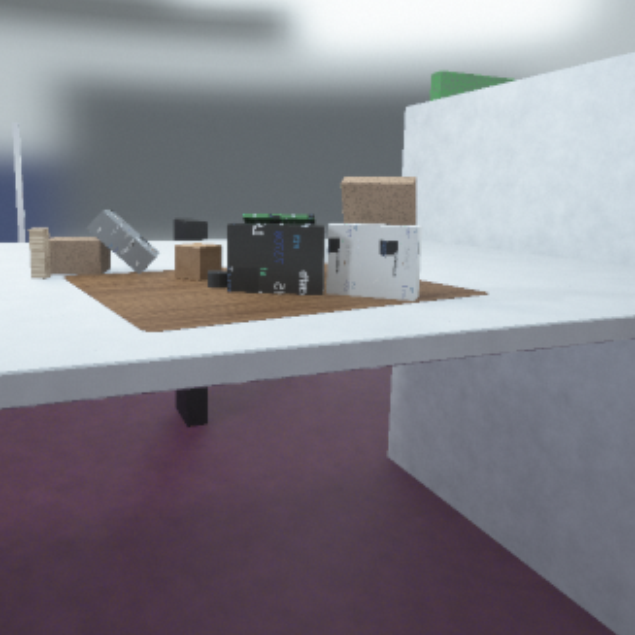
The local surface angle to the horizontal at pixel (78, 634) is 0 degrees.
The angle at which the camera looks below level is 12 degrees.
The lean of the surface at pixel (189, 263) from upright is 0 degrees.
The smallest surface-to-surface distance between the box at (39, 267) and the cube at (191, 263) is 19 cm.
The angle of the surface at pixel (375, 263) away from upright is 0 degrees.
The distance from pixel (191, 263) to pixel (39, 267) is 23 cm.
